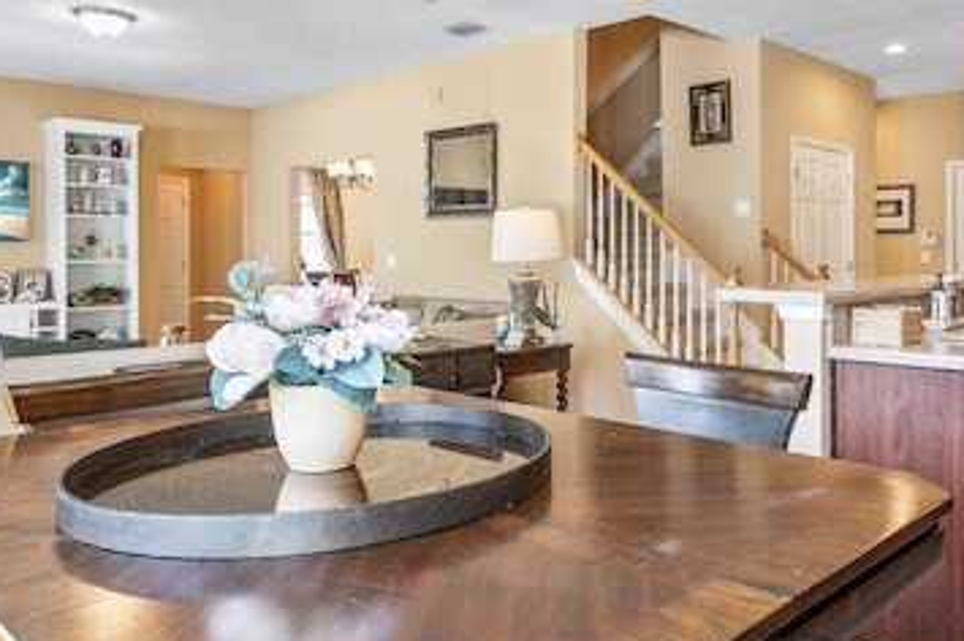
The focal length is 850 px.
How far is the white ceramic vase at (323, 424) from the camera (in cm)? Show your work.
Opposite edges: (271, 422), (368, 422)
Physical size: about 15.2 cm
Apparent size = 368 - 271 = 97 px
Depth = focal length * physical size / apparent size = 850 * 15.2 / 97 = 133.2 cm
